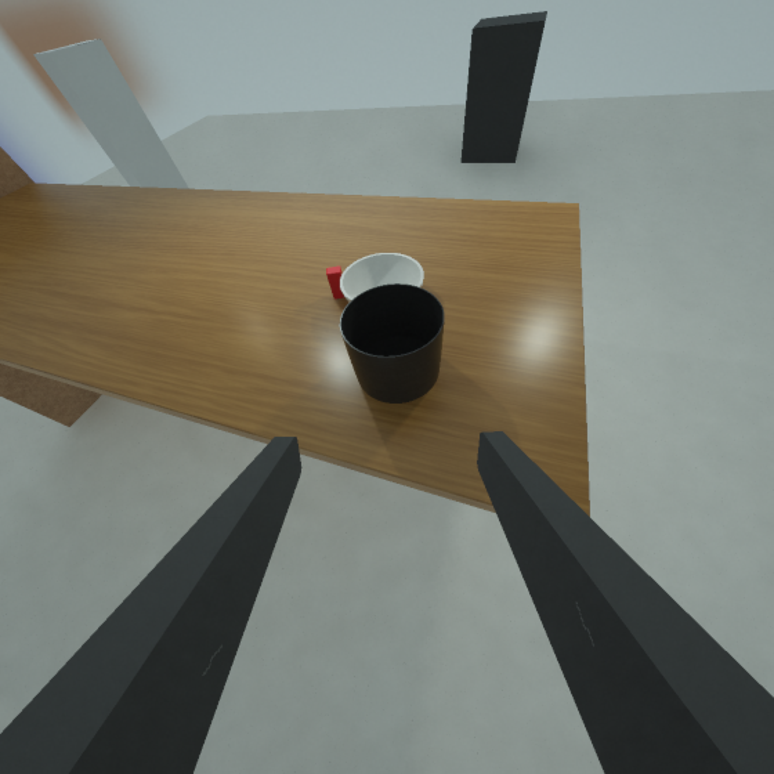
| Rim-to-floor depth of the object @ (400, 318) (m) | 0.097 meters |
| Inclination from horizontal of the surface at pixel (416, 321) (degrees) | 89 deg |
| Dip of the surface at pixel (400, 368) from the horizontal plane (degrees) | 90 deg |
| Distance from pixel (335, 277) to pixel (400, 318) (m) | 0.155 meters |
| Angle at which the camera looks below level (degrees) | 55 deg |
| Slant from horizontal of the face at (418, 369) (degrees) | 89 deg |
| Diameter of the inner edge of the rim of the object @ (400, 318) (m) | 0.124 meters |
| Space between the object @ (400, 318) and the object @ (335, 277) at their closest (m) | 0.131 meters |
